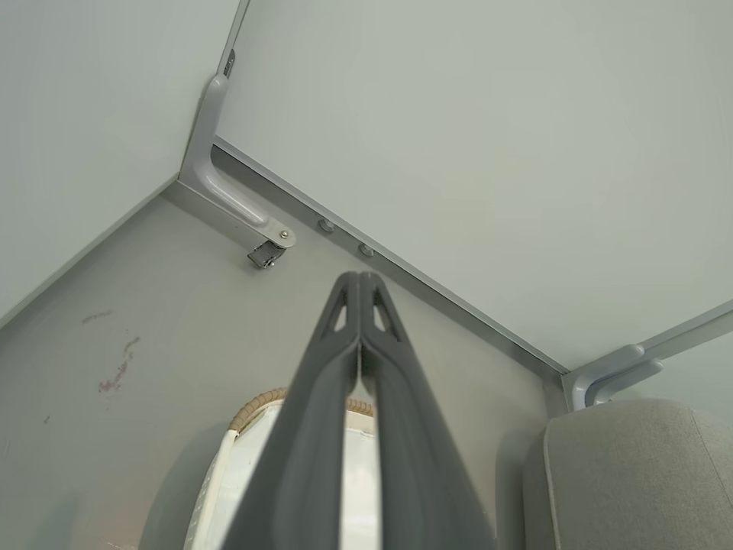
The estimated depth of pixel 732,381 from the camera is 80.4 cm.
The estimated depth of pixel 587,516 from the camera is 51.2 cm.
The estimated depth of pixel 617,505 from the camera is 49.0 cm.
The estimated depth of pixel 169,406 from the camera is 45.0 cm.
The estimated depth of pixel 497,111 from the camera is 53.6 cm.
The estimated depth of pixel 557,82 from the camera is 49.6 cm.
